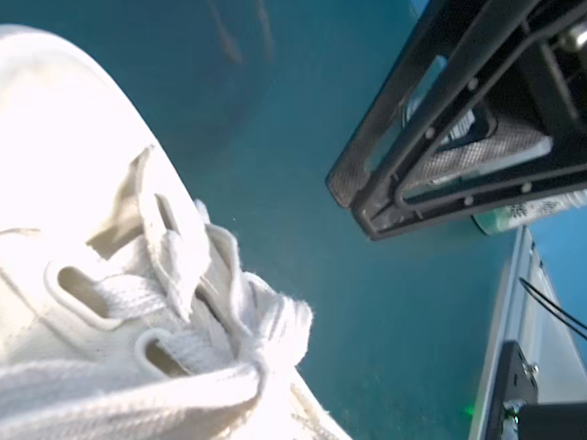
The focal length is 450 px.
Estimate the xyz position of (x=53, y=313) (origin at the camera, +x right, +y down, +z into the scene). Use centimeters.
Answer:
(-6.1, 2.2, 10.2)

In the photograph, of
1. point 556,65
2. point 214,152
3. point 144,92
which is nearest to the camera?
point 556,65

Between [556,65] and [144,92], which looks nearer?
[556,65]

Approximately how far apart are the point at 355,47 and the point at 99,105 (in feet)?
0.96

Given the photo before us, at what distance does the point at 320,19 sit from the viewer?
36.1 centimetres

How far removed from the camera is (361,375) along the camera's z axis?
28.5 cm

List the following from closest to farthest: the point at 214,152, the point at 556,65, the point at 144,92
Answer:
1. the point at 556,65
2. the point at 144,92
3. the point at 214,152

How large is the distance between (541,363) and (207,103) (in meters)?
0.49

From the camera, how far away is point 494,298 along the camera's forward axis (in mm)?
504

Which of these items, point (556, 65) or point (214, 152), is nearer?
point (556, 65)

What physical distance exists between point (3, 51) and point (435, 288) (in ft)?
1.16

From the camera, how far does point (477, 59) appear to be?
15.8 cm

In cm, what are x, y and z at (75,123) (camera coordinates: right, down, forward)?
(-6.5, -2.7, 12.8)

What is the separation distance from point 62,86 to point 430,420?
1.037ft

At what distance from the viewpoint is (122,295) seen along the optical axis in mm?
115

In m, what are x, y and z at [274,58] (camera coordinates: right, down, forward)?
(-0.017, -0.089, 0.300)

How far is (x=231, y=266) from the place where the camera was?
0.14 meters

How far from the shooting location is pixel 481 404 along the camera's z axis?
0.41 m

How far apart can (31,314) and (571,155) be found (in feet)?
0.53

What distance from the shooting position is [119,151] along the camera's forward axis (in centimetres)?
13.9

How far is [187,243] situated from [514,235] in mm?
543

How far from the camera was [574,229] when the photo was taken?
2.073 ft
